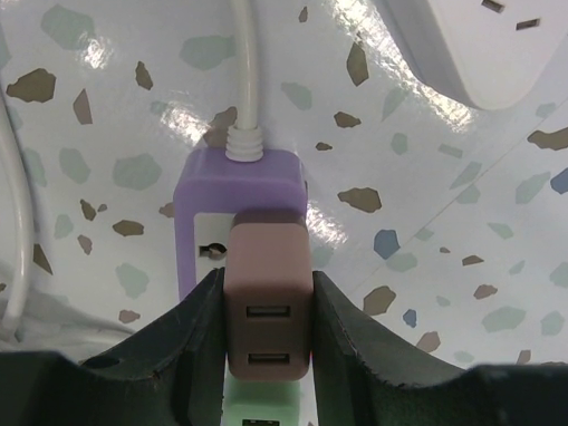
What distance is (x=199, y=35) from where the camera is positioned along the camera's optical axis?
0.528ft

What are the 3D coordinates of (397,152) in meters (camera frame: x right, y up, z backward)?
(0.047, 0.025, -0.182)

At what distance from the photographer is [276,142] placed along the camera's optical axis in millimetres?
179

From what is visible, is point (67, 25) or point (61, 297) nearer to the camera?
point (67, 25)

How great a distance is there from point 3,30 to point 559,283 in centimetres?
26.3

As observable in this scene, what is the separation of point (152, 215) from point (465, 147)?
0.136 metres

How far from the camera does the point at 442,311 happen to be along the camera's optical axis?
0.720 ft

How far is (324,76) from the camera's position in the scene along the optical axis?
168mm

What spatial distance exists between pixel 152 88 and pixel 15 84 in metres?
0.053

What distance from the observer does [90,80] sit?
167mm

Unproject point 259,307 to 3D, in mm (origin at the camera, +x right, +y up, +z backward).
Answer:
(-7, -27, -127)

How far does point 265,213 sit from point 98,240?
0.294 feet

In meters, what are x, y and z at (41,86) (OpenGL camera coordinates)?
(-0.094, 0.049, -0.168)

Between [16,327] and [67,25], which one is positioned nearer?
[67,25]

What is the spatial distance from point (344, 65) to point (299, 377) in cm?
11.3

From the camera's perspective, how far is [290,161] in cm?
17.1

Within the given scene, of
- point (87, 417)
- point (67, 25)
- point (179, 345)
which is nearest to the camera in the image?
point (87, 417)

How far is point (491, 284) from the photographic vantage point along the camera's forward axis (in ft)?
0.697

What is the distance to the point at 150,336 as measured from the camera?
85mm

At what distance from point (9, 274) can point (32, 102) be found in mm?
88

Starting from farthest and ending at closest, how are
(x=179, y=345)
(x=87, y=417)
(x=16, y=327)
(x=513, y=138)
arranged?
(x=16, y=327)
(x=513, y=138)
(x=179, y=345)
(x=87, y=417)

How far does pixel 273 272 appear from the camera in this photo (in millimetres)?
128

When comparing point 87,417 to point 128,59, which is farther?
point 128,59
